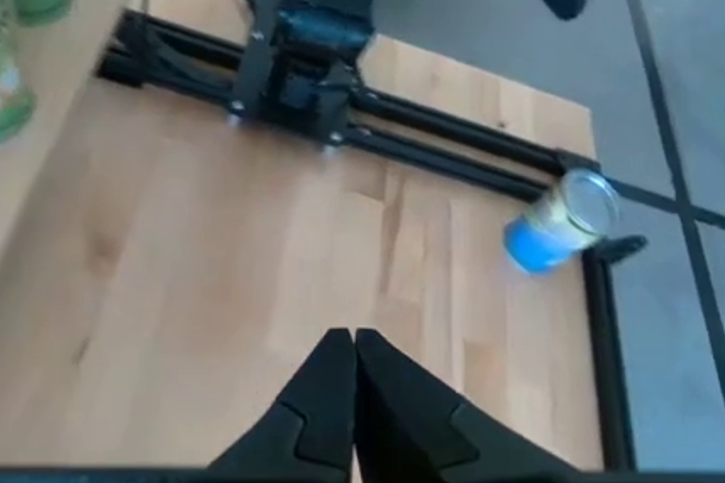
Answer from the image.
Prompt: Ignore everything else; how wide is the blue-sided can? Use a full sentence.
Response: Side to side, the width of the blue-sided can is about 63mm.

Prompt: Quick one: depth of the blue-sided can? Use a full sentence.
Response: From where the picture was taken, the blue-sided can is about 518mm away.

